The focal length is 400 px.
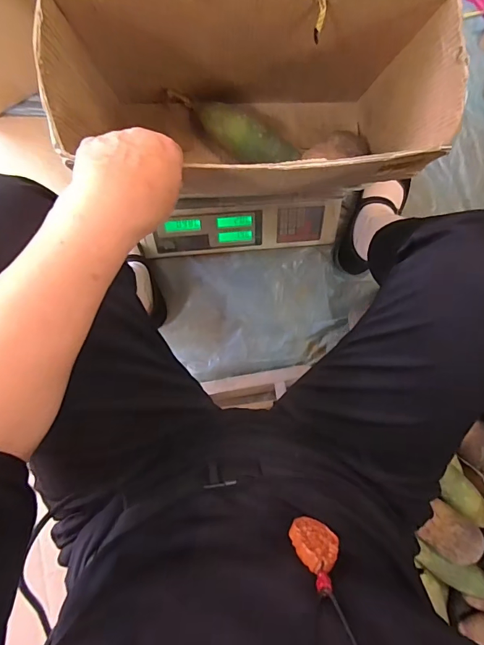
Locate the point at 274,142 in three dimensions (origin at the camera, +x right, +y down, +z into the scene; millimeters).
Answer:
(47, -253, 550)

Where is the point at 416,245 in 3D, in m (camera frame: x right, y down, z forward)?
(0.159, -0.070, 0.350)

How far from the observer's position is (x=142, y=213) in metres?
0.278

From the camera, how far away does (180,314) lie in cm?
73.5

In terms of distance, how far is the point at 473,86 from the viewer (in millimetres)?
693

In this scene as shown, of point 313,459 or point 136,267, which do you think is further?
point 136,267

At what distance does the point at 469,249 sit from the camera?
0.313 m

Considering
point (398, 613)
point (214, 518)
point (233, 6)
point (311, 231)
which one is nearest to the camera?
point (398, 613)

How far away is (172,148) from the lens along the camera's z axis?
30.3cm

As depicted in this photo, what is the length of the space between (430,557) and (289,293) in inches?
20.85

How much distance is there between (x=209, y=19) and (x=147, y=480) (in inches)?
17.65

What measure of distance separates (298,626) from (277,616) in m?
0.012

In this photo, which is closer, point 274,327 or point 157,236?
point 157,236

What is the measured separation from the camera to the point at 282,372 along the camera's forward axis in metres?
0.755

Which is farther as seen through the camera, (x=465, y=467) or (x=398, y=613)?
(x=465, y=467)

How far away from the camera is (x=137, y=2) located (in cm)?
35.6

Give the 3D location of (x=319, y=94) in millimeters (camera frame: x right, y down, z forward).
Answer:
(112, -328, 554)

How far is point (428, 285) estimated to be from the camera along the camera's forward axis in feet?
1.118

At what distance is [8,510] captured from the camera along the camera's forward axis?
26.3 centimetres

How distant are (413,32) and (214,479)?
49.1cm

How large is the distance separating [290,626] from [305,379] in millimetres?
282

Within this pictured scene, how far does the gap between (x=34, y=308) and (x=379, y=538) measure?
1.060ft

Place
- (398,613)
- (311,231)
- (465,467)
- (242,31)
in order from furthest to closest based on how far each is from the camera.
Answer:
(465,467) > (311,231) > (242,31) > (398,613)
